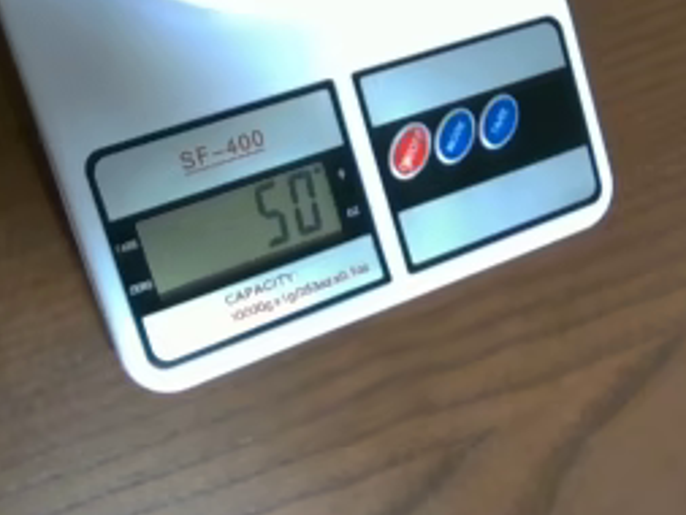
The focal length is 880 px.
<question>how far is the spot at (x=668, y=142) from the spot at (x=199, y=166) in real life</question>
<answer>162 millimetres.</answer>
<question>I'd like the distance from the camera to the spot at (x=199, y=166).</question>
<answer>214 millimetres.</answer>
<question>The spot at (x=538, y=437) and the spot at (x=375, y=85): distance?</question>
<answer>115 millimetres.</answer>
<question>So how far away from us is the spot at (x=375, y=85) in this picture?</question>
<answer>232 millimetres.</answer>
